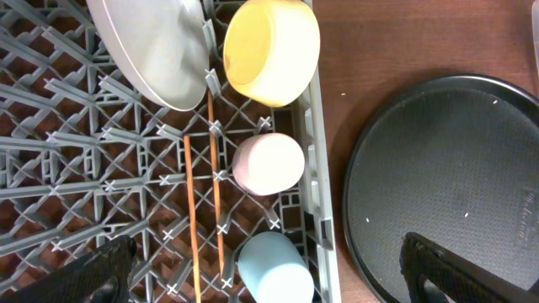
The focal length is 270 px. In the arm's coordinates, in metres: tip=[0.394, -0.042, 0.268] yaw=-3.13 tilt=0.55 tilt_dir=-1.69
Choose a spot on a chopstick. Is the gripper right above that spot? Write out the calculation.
Chopstick: at (186, 137)
Where the gripper would land: (253, 195)
Offset right in the picture ≈ -0.085 m
Offset up in the picture ≈ 0.072 m
Picture right, in the arm's axes = (cos(yaw), sin(yaw)) = (cos(-3.13), sin(-3.13)) = (-1.000, -0.012)
Picture up, in the arm's axes = (-sin(yaw), cos(yaw)) = (0.012, -1.000)
Move = offset right · picture right + offset up · picture up = -0.085 · (-1.000, -0.012) + 0.072 · (0.012, -1.000) = (0.086, -0.071) m
Goal = tip + move = (0.394, -0.042) + (0.086, -0.071) = (0.480, -0.113) m
Length of the move = √(0.086² + (-0.071)²) = 0.112 m
Lined up (within 0.02 m)? 0.112 ≥ 0.02, so no
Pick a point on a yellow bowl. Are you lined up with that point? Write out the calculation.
Yellow bowl: at (272, 40)
Where the gripper would land: (253, 195)
Offset right in the picture ≈ 0.014 m
Offset up in the picture ≈ 0.149 m
Picture right, in the arm's axes = (cos(yaw), sin(yaw)) = (cos(-3.13), sin(-3.13)) = (-1.000, -0.012)
Picture up, in the arm's axes = (-sin(yaw), cos(yaw)) = (0.012, -1.000)
Move = offset right · picture right + offset up · picture up = 0.014 · (-1.000, -0.012) + 0.149 · (0.012, -1.000) = (-0.012, -0.149) m
Goal = tip + move = (0.394, -0.042) + (-0.012, -0.149) = (0.382, -0.191) m
Length of the move = √((-0.012)² + (-0.149)²) = 0.149 m
Lined up (within 0.02 m)? 0.149 ≥ 0.02, so no
